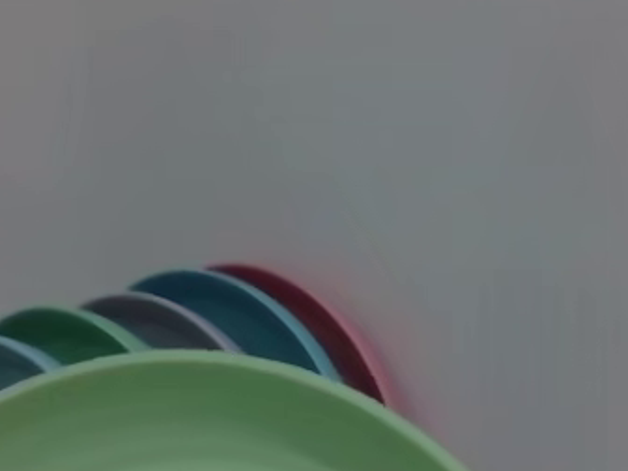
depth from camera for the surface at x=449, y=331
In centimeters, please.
~46.0 cm.
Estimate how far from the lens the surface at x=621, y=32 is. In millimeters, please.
~401 mm.
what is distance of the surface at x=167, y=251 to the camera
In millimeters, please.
~541 mm.
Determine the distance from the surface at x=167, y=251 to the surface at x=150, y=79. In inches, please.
~3.2 in.
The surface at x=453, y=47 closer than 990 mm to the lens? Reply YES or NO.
YES.
